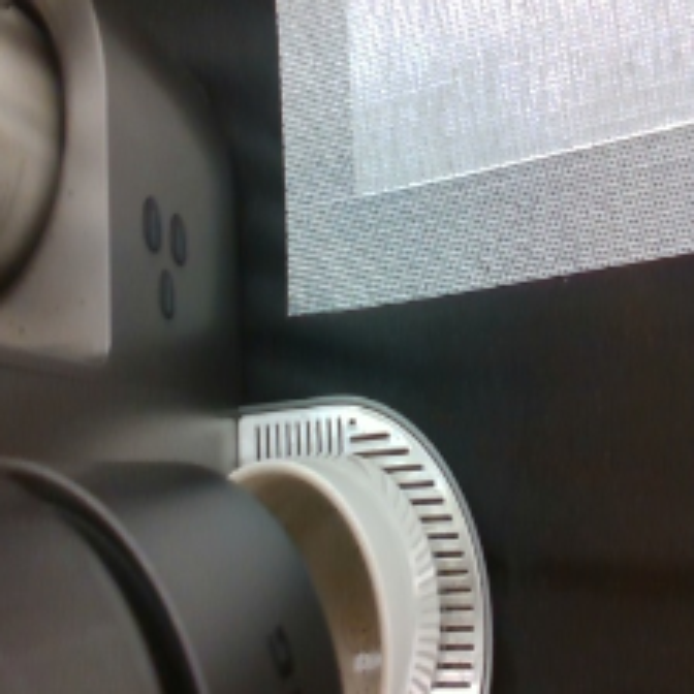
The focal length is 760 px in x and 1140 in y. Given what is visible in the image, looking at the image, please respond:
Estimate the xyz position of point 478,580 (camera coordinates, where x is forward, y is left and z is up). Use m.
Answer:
(0.361, -0.057, -0.074)

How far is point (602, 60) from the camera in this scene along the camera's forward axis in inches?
15.27

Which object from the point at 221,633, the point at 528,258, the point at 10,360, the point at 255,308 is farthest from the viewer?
the point at 255,308

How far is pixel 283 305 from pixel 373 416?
0.074 m

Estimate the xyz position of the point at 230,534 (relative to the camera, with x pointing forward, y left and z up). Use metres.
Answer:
(0.170, 0.028, -0.028)

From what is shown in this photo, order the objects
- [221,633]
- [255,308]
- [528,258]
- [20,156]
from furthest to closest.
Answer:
[255,308], [528,258], [20,156], [221,633]

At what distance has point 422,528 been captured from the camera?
0.366 meters

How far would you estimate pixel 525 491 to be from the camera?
380 mm

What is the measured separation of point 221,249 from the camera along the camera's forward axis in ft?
1.321

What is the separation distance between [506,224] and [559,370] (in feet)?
0.188

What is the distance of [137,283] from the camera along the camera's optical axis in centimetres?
31.9

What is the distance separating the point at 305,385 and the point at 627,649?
0.183 m

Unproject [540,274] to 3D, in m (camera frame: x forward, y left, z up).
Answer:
(0.387, -0.093, 0.025)

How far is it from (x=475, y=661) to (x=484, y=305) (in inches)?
4.67

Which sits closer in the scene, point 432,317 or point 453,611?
point 453,611

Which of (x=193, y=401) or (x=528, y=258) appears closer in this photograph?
(x=193, y=401)

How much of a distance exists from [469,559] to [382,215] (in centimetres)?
13.2

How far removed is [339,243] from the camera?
16.49 inches

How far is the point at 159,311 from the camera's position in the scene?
1.099 feet

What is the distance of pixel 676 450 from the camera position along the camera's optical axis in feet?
1.188

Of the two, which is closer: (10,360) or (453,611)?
(10,360)

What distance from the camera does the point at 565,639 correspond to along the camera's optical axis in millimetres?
369

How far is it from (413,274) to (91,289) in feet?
0.560
